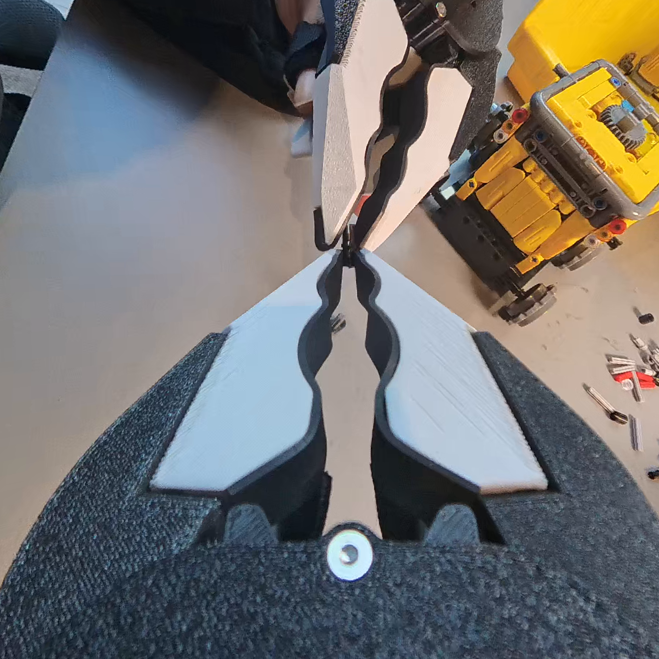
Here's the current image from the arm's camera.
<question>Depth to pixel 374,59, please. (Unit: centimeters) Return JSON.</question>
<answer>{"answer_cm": 14.2}</answer>
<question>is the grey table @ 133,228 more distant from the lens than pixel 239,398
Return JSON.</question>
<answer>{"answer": true}</answer>
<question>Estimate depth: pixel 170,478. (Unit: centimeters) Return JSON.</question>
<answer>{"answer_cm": 6.9}</answer>
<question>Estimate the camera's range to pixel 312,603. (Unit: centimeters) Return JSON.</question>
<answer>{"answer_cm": 5.1}</answer>
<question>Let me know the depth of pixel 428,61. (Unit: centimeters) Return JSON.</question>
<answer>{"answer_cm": 17.3}</answer>
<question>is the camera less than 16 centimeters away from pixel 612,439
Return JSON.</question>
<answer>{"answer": false}</answer>
